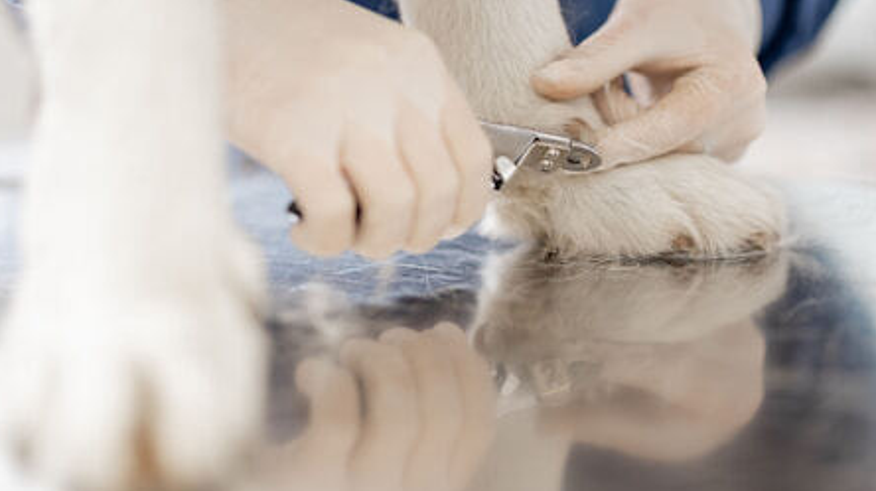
I need to know: is the surface at (470, 146) nearer the camera than the surface at (12, 490) is? Yes or no?
Answer: No.
Which one is closer up, the white latex glove near (350, 115) or the surface at (131, 373)?
Answer: The surface at (131, 373).
Is the metal nail clipper near (525, 156) farther from the camera than the surface at (24, 440), or is it the other way around?
Answer: The metal nail clipper near (525, 156).
Distance between the metal nail clipper near (525, 156) and the white latex glove near (350, 115) please
Measure in cm.
Answer: 12.2 cm.
If you stretched a string from the surface at (24, 440) straight to the surface at (470, 146), how long would it be? Measure in cm.
Answer: 22.5 cm.
